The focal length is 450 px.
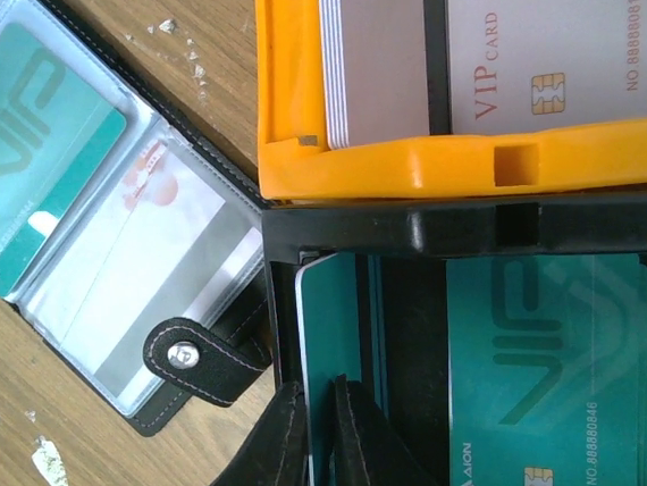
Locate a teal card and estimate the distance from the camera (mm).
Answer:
(329, 320), 97 mm

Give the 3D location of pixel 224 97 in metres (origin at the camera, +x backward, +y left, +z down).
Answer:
(-0.158, 0.035, -0.052)

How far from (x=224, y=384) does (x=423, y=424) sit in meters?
0.06

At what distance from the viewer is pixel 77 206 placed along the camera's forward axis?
15.8cm

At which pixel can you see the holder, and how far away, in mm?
(116, 240), 158 mm

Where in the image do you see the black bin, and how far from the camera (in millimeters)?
(410, 234), 78 millimeters

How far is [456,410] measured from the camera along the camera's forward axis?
0.13 meters

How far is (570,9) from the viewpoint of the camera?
0.12m

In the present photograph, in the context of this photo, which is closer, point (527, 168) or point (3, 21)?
point (527, 168)

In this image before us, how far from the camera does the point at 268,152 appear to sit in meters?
0.10

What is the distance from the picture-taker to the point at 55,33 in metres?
0.15

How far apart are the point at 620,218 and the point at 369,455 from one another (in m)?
0.05

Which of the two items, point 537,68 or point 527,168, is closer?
point 527,168

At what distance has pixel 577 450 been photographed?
130 millimetres

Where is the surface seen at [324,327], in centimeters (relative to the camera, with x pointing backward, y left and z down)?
(-9.4, 0.0, 1.8)

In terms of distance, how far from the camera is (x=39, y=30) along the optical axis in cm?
15.2

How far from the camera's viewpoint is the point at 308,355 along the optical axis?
3.39 inches

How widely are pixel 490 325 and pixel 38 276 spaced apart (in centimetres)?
16.0

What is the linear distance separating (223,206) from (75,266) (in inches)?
2.44

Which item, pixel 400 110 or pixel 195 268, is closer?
pixel 400 110
